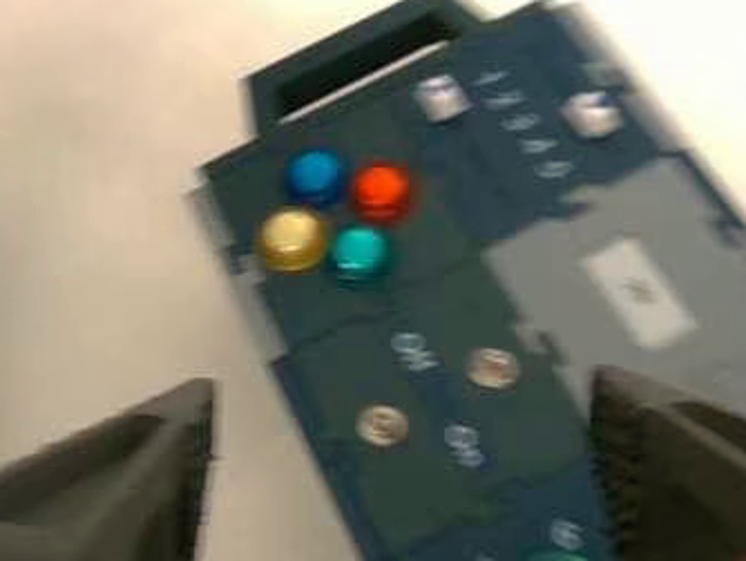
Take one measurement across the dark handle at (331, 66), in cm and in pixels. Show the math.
Actual span ≈ 12.4 cm
Edges: (250, 108), (464, 0)
Apparent span = √((464 - 250)² + (108 - 0)²) = 240 px
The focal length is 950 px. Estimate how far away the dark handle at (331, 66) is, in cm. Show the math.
Depth = focal length × actual span / apparent span = 950 × 12.4 / 240 = 49.1 cm
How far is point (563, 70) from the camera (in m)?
0.465
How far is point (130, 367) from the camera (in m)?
0.526
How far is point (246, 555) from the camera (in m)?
0.474
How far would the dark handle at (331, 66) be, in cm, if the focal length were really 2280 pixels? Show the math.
Depth = focal length × actual span / apparent span = 2280 × 12.4 / 240 = 117.8 cm
